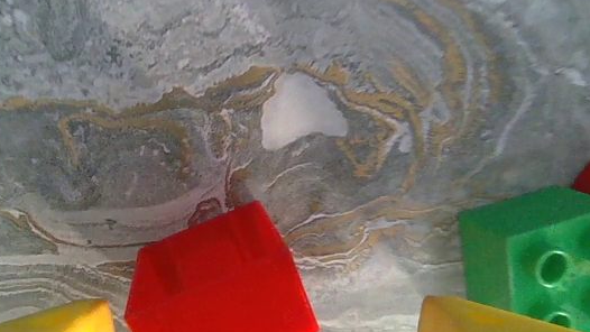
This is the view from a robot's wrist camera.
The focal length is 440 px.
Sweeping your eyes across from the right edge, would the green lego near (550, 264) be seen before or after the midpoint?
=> before
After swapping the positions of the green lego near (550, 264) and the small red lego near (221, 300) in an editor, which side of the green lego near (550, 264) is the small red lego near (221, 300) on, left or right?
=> right
